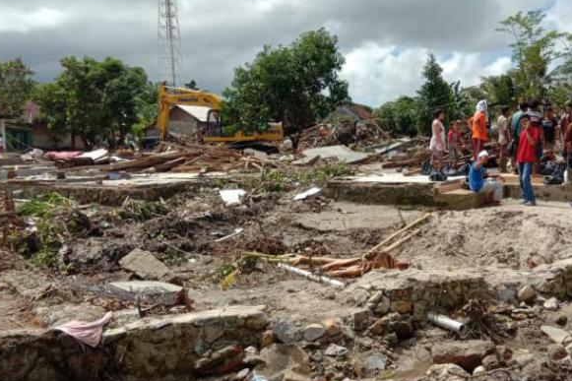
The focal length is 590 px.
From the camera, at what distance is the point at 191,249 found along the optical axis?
8640mm

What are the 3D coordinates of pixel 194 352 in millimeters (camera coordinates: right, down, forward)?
(-702, 1245, 4527)

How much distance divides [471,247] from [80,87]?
31.8 metres

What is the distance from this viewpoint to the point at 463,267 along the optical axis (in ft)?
22.4

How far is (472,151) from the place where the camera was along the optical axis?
12401 mm

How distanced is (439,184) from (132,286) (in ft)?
18.6

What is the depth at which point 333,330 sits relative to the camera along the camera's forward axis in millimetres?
4680

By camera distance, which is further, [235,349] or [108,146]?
[108,146]

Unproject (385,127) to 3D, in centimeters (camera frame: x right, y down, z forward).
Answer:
(593, -376, 3513)

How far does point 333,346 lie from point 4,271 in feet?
14.0

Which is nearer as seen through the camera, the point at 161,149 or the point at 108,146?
the point at 161,149

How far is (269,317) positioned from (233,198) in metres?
6.79

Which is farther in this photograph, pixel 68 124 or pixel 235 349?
pixel 68 124

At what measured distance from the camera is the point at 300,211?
10.5 meters

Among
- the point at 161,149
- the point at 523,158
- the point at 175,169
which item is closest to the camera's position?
the point at 523,158

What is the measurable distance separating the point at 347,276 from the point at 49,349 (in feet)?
11.0

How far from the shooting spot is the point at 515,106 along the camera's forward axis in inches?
863

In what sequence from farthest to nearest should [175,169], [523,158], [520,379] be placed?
[175,169], [523,158], [520,379]

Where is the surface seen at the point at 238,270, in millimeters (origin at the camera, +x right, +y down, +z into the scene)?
(-580, 978, 7236)

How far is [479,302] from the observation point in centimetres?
525

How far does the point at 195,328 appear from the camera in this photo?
178 inches

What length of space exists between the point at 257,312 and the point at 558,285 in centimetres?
294

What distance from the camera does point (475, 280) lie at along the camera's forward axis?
5.42 m
